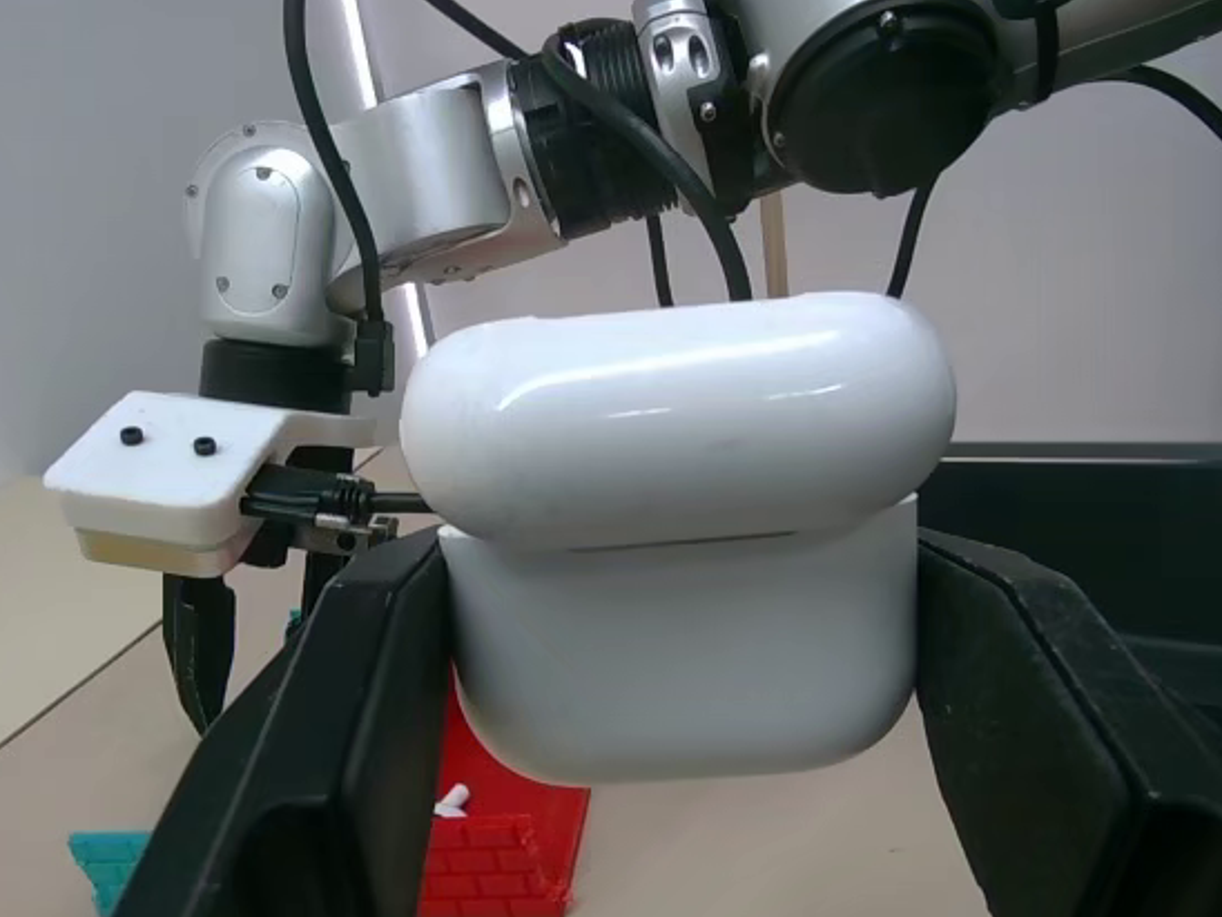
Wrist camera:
check: width of the case at [681, 552] < 3.1 centimeters?
no
